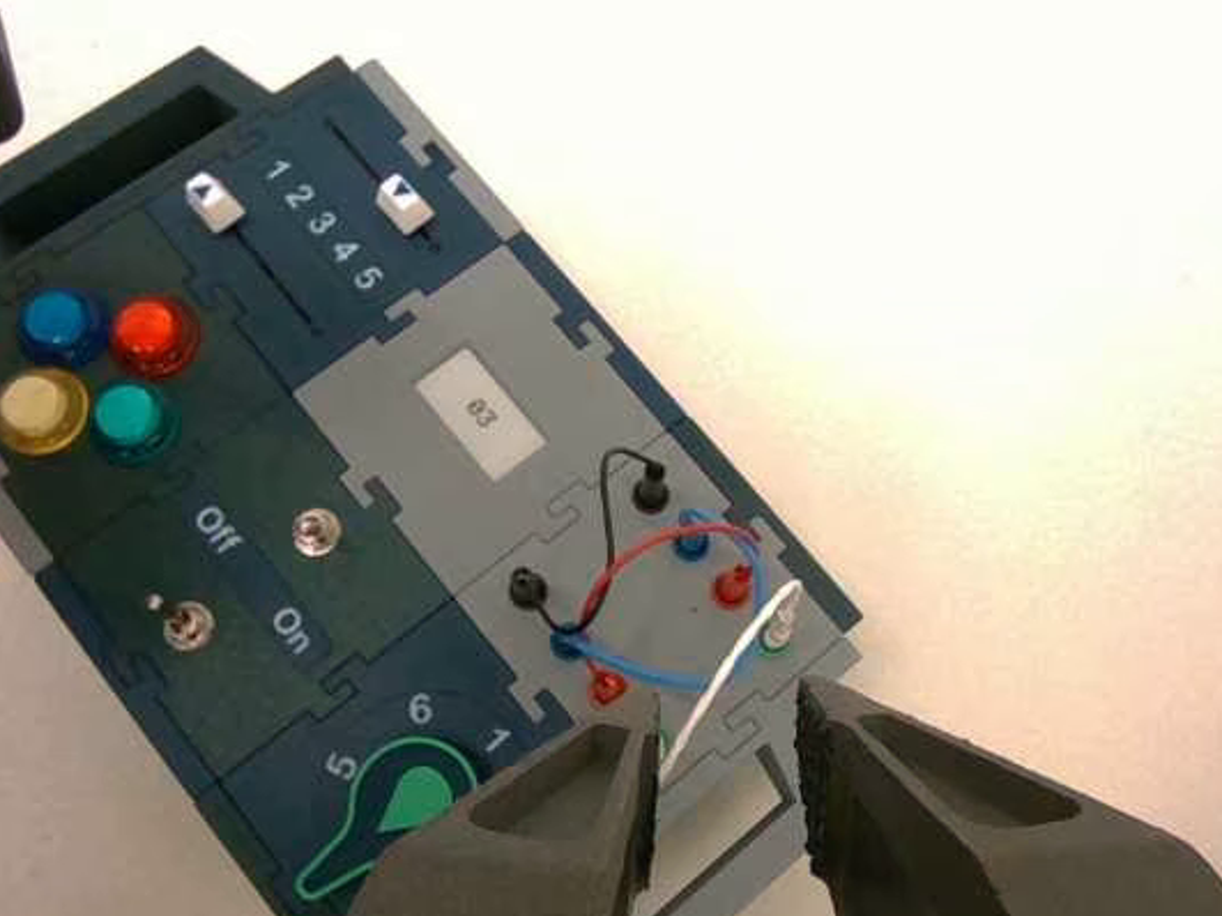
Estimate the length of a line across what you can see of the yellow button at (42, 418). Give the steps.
Physical span ≈ 3.2 cm
Endpoints: (42, 369), (42, 456)
Span in pixels = 456 - 369 = 87 px
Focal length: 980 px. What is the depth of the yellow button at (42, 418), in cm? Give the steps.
Depth = focal length × physical span / span in pixels = 980 × 3.2 / 87 = 36.0 cm
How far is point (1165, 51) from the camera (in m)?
0.528
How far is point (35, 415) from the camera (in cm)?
34.8
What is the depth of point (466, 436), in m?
0.366
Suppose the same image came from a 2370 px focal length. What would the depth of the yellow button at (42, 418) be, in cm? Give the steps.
Depth = focal length × physical span / span in pixels = 2370 × 3.2 / 87 = 87.2 cm
